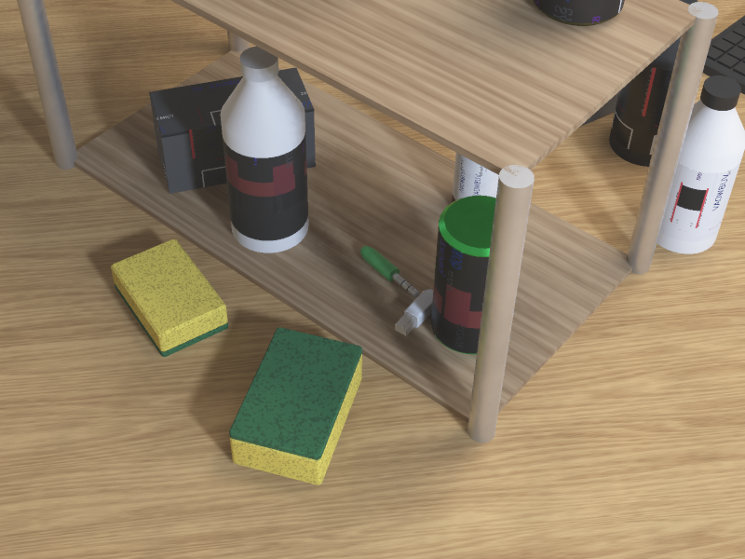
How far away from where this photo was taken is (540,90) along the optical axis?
2.577 feet

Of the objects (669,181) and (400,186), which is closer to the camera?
(669,181)

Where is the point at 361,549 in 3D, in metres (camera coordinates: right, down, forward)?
(-0.008, 0.193, 0.848)

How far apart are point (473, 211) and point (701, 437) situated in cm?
25.0

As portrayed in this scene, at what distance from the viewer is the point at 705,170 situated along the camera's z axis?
985 mm

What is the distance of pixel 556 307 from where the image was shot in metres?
1.001

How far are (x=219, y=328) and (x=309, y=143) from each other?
21.4 centimetres

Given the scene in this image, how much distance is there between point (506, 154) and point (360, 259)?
1.038ft

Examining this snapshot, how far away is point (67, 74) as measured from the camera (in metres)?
1.222

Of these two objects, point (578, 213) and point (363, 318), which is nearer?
point (363, 318)

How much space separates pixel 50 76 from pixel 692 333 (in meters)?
0.598

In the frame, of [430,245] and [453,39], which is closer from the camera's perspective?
[453,39]

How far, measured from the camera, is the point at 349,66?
800mm

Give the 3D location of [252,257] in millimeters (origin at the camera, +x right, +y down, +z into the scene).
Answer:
(-105, -19, 1036)

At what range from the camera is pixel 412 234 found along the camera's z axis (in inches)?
41.70

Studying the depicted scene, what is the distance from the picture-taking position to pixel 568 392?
94.7 centimetres

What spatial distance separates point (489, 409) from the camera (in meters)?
0.882
